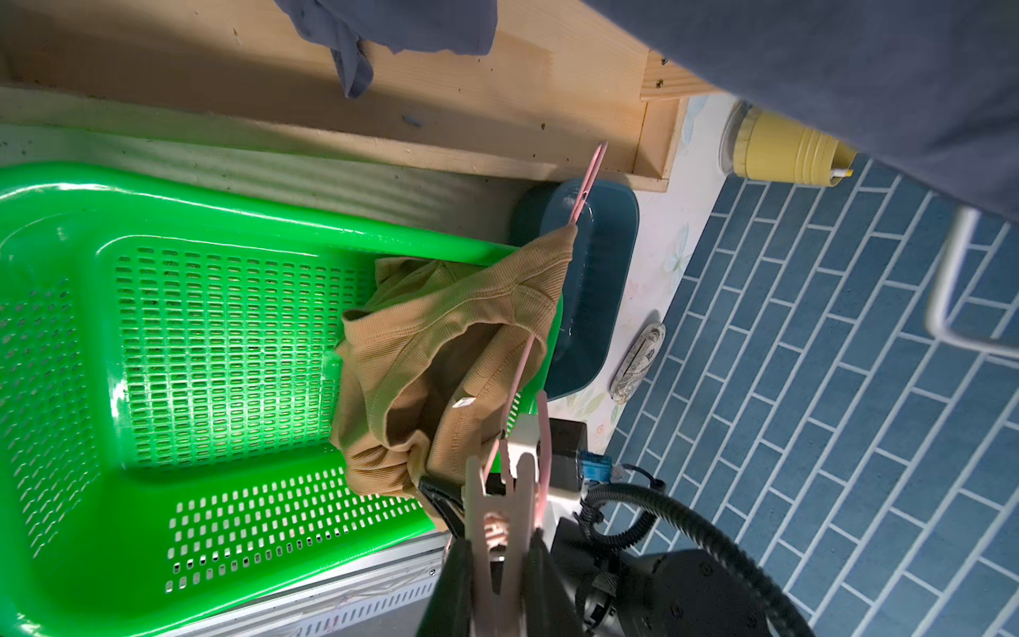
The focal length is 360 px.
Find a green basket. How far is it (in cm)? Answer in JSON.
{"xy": [178, 500], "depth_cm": 28.8}
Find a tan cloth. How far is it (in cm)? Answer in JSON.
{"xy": [447, 319], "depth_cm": 24.6}
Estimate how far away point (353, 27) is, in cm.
21.5
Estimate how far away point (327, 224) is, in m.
0.202
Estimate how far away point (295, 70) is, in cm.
24.3
